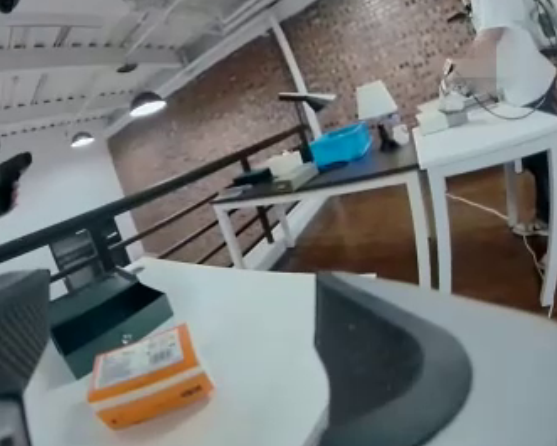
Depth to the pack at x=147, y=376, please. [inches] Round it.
12 inches.
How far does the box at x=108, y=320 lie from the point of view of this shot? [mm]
506 millimetres.
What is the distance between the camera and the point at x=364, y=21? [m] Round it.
2.31 metres.
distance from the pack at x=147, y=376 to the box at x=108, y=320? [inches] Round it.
12 inches.
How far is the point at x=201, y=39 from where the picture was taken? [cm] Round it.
304 centimetres.
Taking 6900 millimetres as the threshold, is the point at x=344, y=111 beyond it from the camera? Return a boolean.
False
